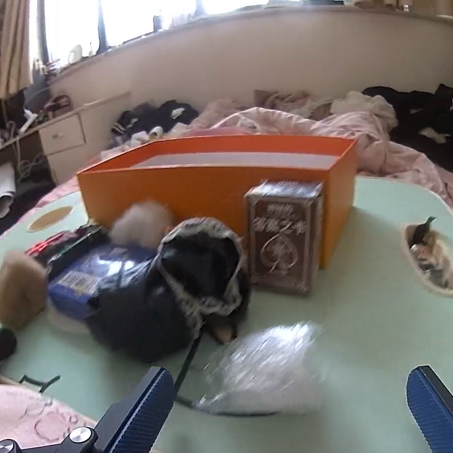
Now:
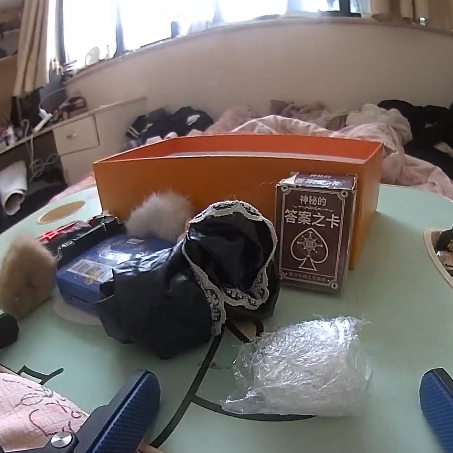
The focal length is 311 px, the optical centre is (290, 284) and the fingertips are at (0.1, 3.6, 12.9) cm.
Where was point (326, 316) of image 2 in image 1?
[288, 322]
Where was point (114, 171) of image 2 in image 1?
[96, 182]
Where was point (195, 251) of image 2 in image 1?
[169, 267]
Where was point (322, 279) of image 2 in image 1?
[292, 282]
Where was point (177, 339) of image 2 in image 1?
[158, 345]
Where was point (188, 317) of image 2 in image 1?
[167, 325]
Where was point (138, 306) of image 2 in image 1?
[122, 318]
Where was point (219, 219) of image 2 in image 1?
[187, 238]
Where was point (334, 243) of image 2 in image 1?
[301, 248]
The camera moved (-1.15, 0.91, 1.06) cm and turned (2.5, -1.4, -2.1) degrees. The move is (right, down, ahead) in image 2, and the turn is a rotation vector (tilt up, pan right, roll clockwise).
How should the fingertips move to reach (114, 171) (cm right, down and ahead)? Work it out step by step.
In image 1: (96, 182)
Lens distortion: too large to triangulate
Depth by eye ≈ 21.5 cm
Right of the camera ≈ -14.6 cm
Down from the camera ≈ -9.3 cm
Offset = (right, down, depth) - fingertips = (-14.6, -9.3, 21.5) - (0.1, 3.6, 12.9) = (-14.7, -12.9, 8.6) cm
Would closing now pinch that exact spot? no
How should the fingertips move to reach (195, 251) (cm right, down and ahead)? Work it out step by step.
In image 1: (169, 267)
Lens distortion: small
Without the rotation = (169, 267) rotated by (-2.5, 1.4, 2.1) degrees = (178, 276)
Disparity in y = 276 - 251 = 25 px
Pixels from centre = 276 - 284 = -8 px
Depth = (focal length × move down - pixels from centre × move ahead) / disparity = (311 × 0.91 - (-8) × 1.06) / 25 = (283.01 - (-8.48)) / 25 = 291.49 / 25 = 11.7 cm
Right of the camera ≈ -3.7 cm
Down from the camera ≈ -1.3 cm
Offset = (right, down, depth) - fingertips = (-3.7, -1.3, 11.7) - (0.1, 3.6, 12.9) = (-3.8, -4.9, -1.2) cm
Would closing now pinch that exact spot? no
